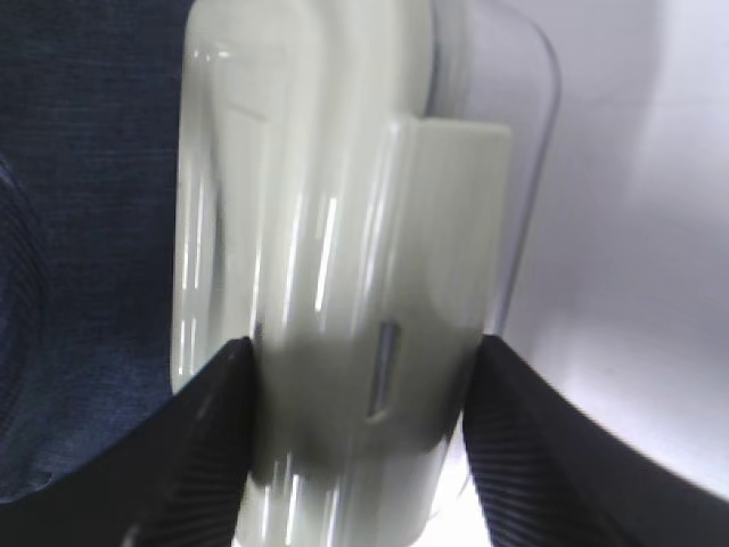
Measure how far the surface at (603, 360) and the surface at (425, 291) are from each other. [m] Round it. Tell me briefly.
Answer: The Euclidean distance from the surface at (603, 360) to the surface at (425, 291) measures 0.05 meters.
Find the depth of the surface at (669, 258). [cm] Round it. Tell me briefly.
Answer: From where the picture was taken, the surface at (669, 258) is about 12 centimeters away.
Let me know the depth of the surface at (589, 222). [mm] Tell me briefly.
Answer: The z-distance from the camera to the surface at (589, 222) is 128 millimeters.
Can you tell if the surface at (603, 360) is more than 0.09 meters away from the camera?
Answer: yes
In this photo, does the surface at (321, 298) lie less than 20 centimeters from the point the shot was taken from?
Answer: yes
